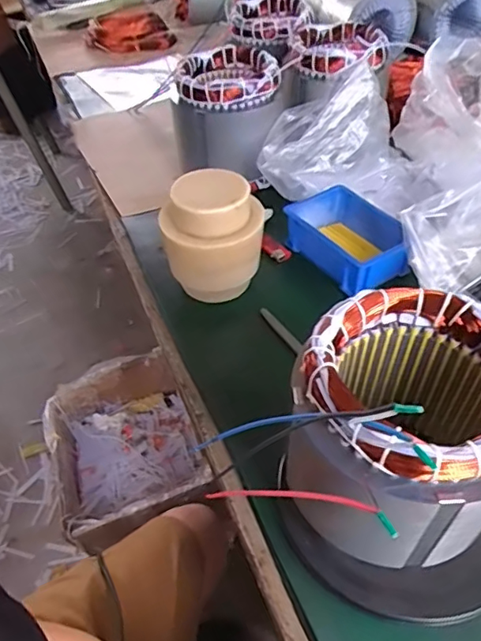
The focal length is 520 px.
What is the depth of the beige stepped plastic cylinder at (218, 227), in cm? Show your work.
Endpoints: (211, 168), (211, 303)
Actual span ≈ 15.2 cm
Apparent span = 303 − 168 = 135 px
Depth = focal length × actual span / apparent span = 520 × 15.2 / 135 = 58.5 cm
